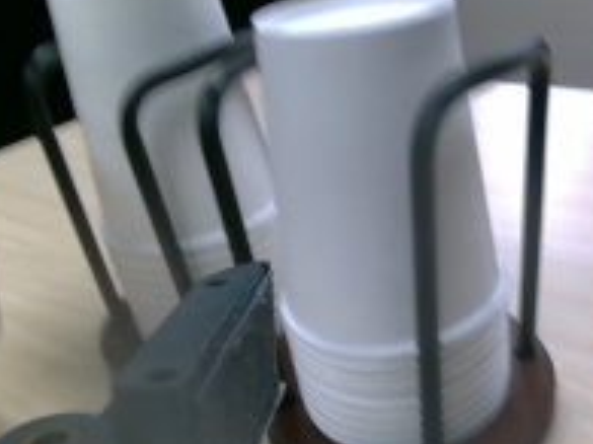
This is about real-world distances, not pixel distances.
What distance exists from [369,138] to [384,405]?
0.272 ft

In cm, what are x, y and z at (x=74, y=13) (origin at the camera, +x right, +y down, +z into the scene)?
(-6.8, -6.5, 22.5)

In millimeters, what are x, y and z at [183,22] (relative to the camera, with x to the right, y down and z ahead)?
(-35, -65, 231)

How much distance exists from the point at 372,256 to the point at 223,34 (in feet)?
0.365

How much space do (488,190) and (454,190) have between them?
0.219 m

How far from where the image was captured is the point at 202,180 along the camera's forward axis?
24.2 centimetres

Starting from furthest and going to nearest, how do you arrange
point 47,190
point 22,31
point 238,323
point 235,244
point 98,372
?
point 22,31 > point 47,190 > point 98,372 > point 235,244 > point 238,323

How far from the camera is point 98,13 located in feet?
0.728

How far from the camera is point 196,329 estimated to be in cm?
8.4

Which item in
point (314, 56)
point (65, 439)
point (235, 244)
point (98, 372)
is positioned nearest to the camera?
point (65, 439)

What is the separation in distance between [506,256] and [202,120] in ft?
0.608

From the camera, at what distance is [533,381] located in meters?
0.223

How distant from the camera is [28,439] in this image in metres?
0.067

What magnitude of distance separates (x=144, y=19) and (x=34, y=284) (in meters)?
0.207

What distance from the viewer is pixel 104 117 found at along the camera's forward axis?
0.237 m

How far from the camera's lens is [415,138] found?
0.499 ft

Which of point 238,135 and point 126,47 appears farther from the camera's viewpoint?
point 238,135

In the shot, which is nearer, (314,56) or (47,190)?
(314,56)

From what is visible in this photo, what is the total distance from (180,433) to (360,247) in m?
0.111

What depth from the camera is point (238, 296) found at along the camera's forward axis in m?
0.094

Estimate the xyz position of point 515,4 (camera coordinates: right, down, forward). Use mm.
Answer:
(534, -530, 1578)

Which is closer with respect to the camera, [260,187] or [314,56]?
[314,56]

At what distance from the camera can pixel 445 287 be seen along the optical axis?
18.4cm
